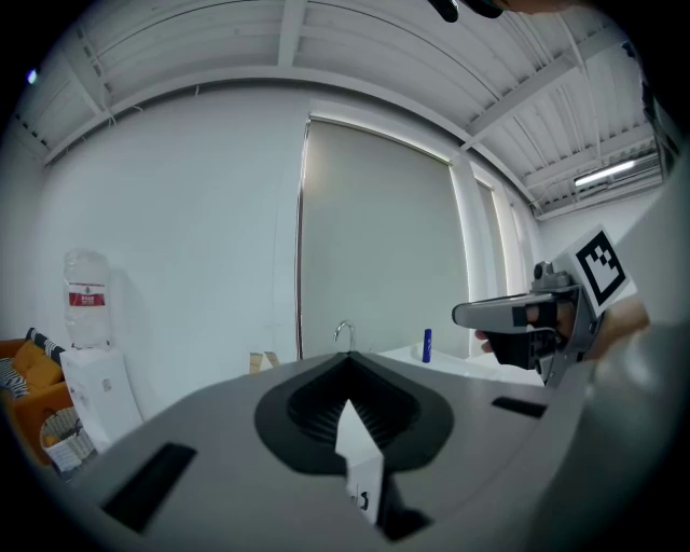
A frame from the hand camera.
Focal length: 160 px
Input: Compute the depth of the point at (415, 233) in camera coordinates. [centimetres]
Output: 112.3 centimetres.
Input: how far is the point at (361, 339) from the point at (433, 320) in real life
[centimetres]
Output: 58.8 centimetres.
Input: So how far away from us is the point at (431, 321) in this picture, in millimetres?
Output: 1091 millimetres.
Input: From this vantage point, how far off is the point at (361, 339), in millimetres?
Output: 916 millimetres.
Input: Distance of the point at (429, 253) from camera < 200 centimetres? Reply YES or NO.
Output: YES.
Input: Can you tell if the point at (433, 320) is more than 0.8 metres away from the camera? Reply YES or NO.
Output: YES.
